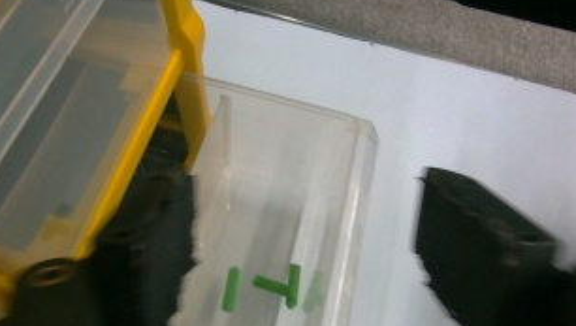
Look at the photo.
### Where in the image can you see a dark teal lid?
not in the image

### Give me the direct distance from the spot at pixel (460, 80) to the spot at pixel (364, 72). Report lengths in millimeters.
roughly 83 mm

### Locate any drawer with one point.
(292, 174)

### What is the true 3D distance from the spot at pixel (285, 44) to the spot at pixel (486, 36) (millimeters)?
roughly 1125 mm

